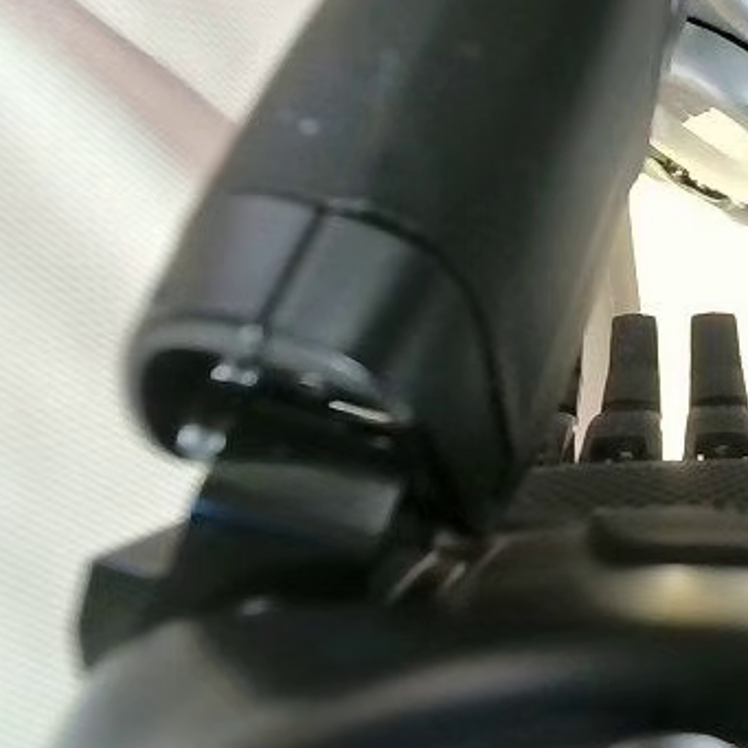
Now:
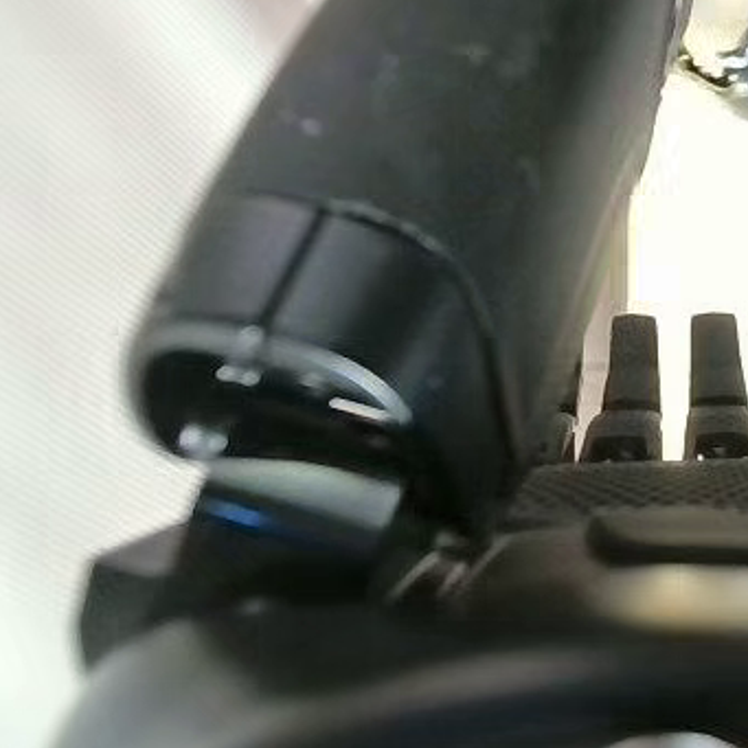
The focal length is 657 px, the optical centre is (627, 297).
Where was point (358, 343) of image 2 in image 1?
on the gripper
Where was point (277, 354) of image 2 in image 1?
on the gripper
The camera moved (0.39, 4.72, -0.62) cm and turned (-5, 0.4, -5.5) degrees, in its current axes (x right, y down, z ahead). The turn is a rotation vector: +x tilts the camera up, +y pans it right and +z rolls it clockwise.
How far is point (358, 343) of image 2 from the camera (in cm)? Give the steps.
Match in image 1: it moves with the camera, so can't triangulate
Depth ≈ 5.1 cm
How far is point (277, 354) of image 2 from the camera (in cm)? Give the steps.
Match in image 1: it moves with the camera, so can't triangulate
Depth ≈ 5.1 cm
